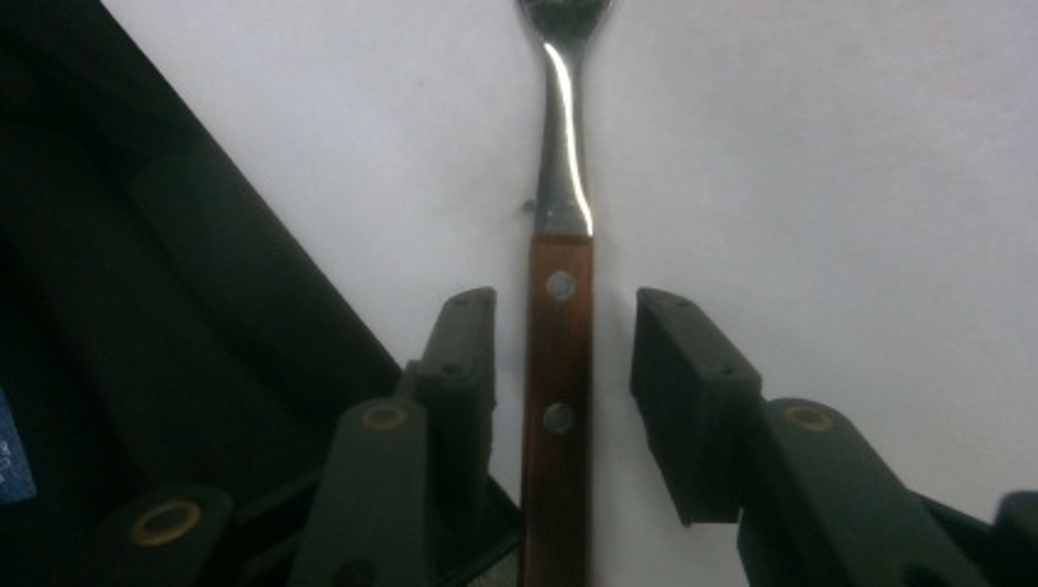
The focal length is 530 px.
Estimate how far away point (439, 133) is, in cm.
12.1
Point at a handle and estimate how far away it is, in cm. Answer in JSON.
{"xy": [556, 426], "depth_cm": 9.6}
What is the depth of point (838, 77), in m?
0.11
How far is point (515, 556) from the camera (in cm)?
10.1
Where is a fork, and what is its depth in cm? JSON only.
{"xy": [549, 485], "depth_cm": 9.7}
